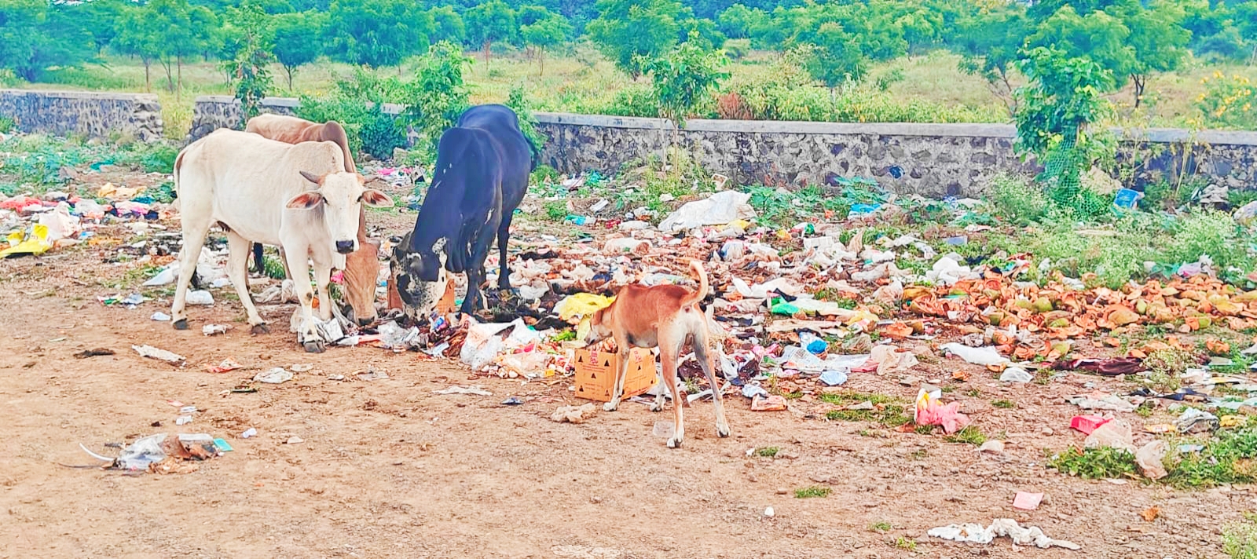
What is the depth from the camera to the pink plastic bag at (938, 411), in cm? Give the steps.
Edge pixels: (914, 403), (970, 422)
True size parallel to the image plane ≈ 30.0 cm
Size in pixels = √((970 - 914)² + (422 - 403)²) = 59 px
Focal length ≈ 1190 px
Distance from the camera = focal length · true size / size in pixels = 1190 · 30.0 / 59 = 605.1 cm
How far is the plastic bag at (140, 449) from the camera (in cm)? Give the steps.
Edge pixels: (117, 467), (167, 435)
True size parallel to the image plane ≈ 28.3 cm
Size in pixels = √((167 - 117)² + (467 - 435)²) = 59 px
Distance from the camera = focal length · true size / size in pixels = 1190 · 28.3 / 59 = 570.8 cm
